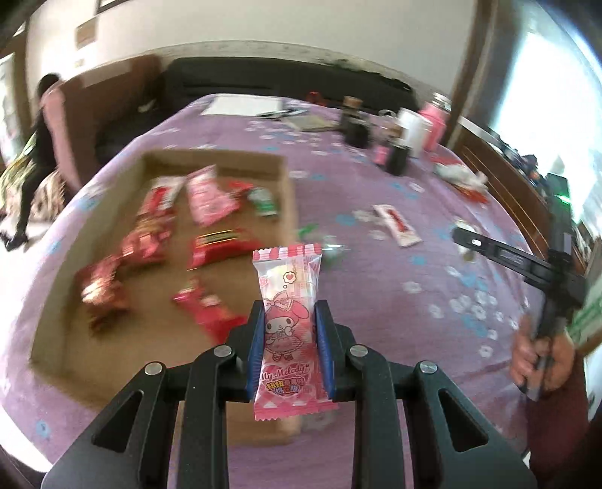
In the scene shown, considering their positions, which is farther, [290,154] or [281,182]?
[290,154]

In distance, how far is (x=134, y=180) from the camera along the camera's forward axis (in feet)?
0.80

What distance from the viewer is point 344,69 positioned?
47.40 inches

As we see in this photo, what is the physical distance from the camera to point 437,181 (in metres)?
0.39

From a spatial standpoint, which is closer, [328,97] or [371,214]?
[371,214]

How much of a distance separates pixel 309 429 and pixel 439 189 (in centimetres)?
44.6

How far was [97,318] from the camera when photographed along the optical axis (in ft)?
0.42

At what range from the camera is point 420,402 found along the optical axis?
5.1 cm

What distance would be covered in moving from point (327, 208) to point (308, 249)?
0.17 metres

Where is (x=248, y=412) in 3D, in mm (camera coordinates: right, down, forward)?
(-28, 112, 127)

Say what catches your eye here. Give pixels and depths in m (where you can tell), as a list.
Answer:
- cardboard tray [283,177]
- red snacks [218,250]: 0.196 m

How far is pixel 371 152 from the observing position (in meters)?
0.44

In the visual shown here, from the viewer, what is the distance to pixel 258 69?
1.16 m

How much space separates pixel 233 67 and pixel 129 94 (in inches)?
27.39

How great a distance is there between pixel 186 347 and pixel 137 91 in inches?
65.50

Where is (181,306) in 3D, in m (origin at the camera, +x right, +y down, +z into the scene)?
(-0.086, 0.047, 0.168)

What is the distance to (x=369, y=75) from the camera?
122.2cm

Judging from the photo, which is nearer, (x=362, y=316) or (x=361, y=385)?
(x=361, y=385)
